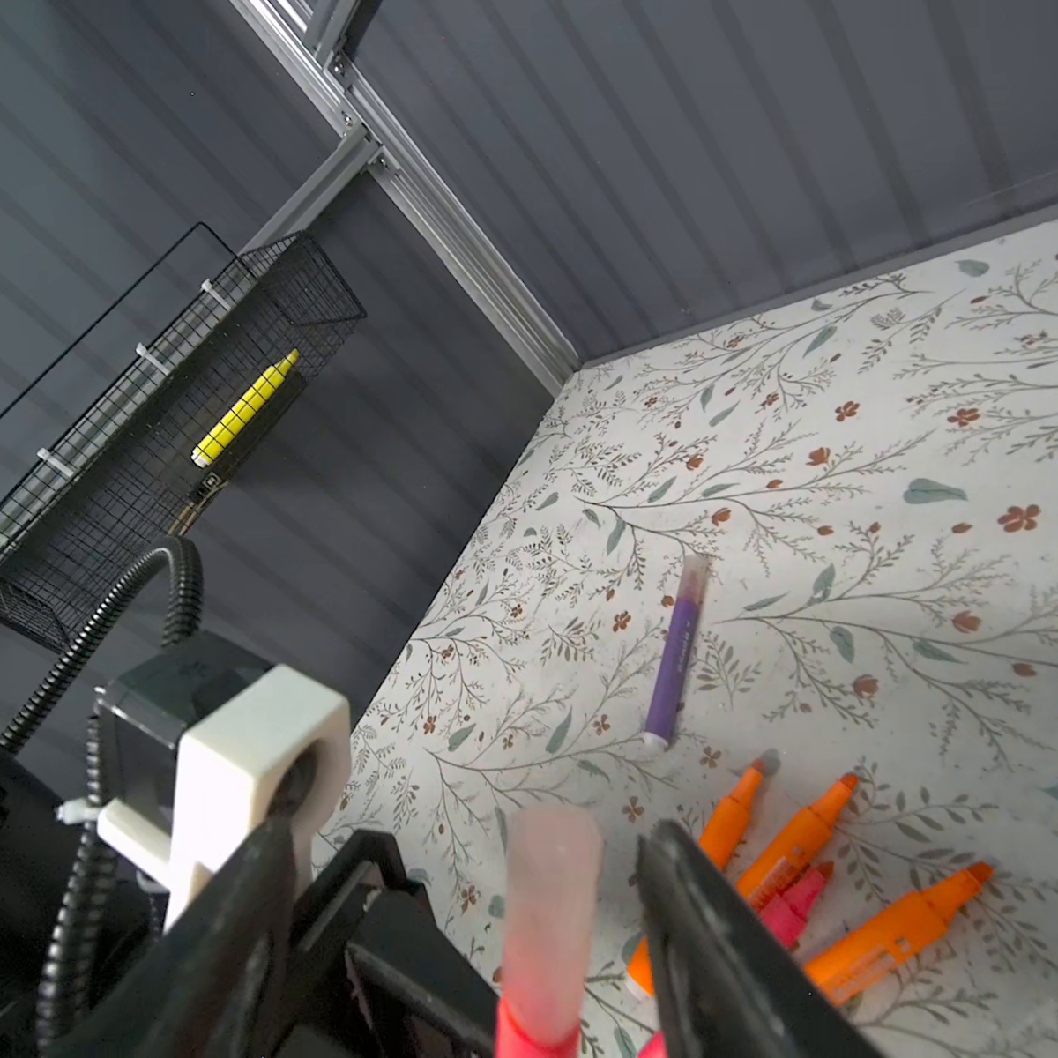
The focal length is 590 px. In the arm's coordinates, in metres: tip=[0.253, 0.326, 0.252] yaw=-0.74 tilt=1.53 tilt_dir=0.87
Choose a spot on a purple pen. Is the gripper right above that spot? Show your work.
Purple pen: at (673, 669)
Spot straight below the gripper: below the picture
Error right in the picture ≈ -0.022 m
Error up in the picture ≈ 0.226 m
Picture right, in the arm's axes = (cos(yaw), sin(yaw)) = (cos(-0.74), sin(-0.74)) = (0.738, -0.674)
Picture up, in the arm's axes = (-sin(yaw), cos(yaw)) = (0.674, 0.738)
Move = error right × picture right + error up × picture up = -0.022 × (0.738, -0.674) + 0.226 × (0.674, 0.738) = (0.136, 0.182) m
Target = tip + move = (0.253, 0.326) + (0.136, 0.182) = (0.389, 0.508) m
Distance to move = √(0.136² + 0.182²) = 0.227 m
Lined up (within 0.02 m)? 0.227 ≥ 0.02, so no
